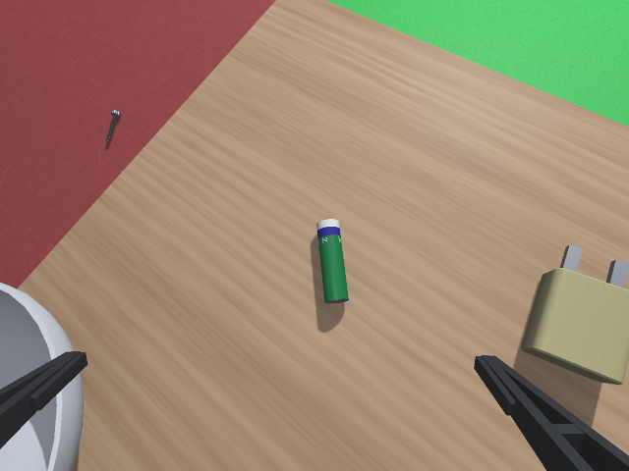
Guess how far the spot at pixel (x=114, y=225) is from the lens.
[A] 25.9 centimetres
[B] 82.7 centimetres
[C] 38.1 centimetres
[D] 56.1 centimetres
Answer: A
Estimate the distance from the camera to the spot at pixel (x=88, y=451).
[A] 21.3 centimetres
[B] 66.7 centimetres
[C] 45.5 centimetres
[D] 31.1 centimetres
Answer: A
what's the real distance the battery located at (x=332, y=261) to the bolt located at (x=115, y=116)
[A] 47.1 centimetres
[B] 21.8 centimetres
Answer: B
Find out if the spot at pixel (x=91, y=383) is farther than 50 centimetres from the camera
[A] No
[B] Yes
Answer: A
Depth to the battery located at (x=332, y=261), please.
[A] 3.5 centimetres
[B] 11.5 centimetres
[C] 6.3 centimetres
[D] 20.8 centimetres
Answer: D
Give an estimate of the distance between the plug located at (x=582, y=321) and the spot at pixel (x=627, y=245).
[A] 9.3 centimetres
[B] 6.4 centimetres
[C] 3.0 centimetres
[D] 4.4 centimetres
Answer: B
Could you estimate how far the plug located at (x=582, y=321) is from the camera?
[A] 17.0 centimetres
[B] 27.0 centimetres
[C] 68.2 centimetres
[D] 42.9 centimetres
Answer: A
